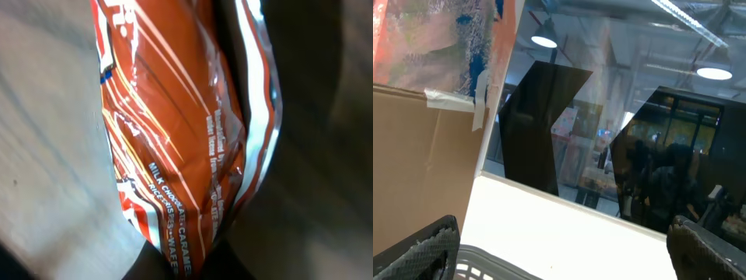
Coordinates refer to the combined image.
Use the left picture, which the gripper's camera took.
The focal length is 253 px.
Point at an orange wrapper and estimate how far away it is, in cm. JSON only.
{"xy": [176, 133], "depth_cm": 6.3}
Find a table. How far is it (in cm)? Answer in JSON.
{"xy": [5, 117], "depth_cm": 13.0}
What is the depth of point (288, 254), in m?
0.09
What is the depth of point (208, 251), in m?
0.06
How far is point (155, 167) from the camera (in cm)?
6.6
